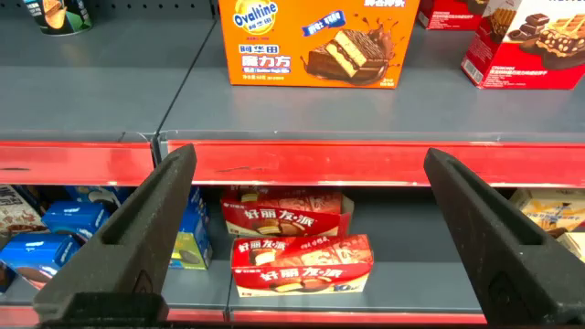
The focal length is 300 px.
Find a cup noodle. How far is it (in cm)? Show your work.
Position in the image: (291, 211)
Endpoints: (222, 210), (352, 213)
Size in pixels = sqrt((352 - 222)**2 + (213 - 210)**2) = 130 px
True size ~ 25.6 cm
Distance from the camera = focal length * true size / size in pixels = 300 * 25.6 / 130 = 59.1 cm
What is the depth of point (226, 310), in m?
0.540
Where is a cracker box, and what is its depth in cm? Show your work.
Position in the image: (297, 265)
Endpoints: (232, 267), (372, 264)
Size in pixels = sqrt((372 - 232)**2 + (267 - 264)**2) = 140 px
True size ~ 23.4 cm
Distance from the camera = focal length * true size / size in pixels = 300 * 23.4 / 140 = 50.1 cm
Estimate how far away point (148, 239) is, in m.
0.082
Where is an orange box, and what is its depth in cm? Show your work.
Position in the image: (303, 42)
Endpoints: (225, 44), (407, 44)
Size in pixels = 407 - 225 = 182 px
True size ~ 17.6 cm
Distance from the camera = focal length * true size / size in pixels = 300 * 17.6 / 182 = 29.0 cm
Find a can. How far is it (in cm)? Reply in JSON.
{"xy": [59, 15], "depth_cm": 40.3}
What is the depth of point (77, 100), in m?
0.305
